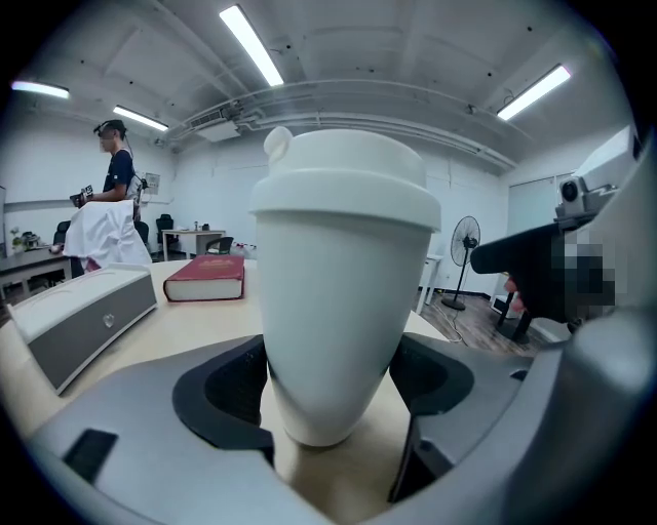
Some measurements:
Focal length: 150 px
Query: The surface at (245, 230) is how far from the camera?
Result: 9.9 feet
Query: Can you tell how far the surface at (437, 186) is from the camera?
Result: 7.8 feet
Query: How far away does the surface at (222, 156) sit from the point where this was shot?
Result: 9.2 feet
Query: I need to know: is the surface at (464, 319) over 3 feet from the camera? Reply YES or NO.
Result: YES
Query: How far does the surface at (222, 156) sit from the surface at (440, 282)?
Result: 18.1 feet
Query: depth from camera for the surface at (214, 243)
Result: 7.8 feet
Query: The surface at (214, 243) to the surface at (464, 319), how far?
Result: 13.7 feet
